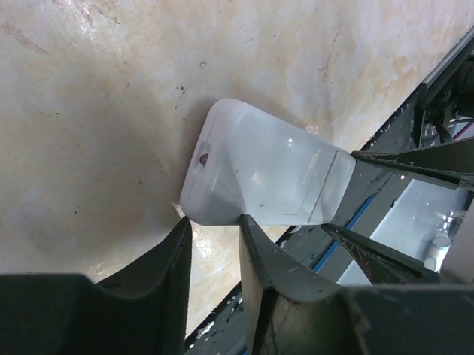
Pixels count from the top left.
The approach depth from the fingertips to the remote control at column 262, row 169 is about 0.02 meters.
To bring the tool in line with the remote control at column 262, row 169, nudge it right.
